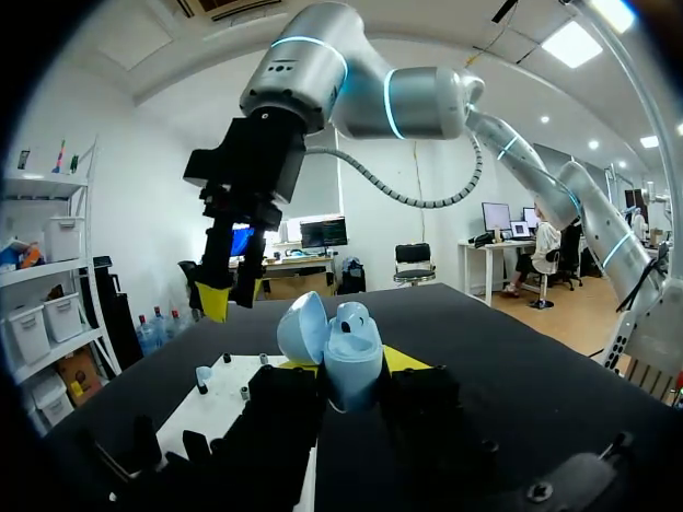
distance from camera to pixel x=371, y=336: 10 cm
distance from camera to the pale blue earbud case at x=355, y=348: 9 cm
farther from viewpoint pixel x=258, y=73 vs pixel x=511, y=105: Pixel x=511, y=105
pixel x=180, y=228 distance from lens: 222 cm
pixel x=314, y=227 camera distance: 261 cm
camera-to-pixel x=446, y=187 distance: 259 cm
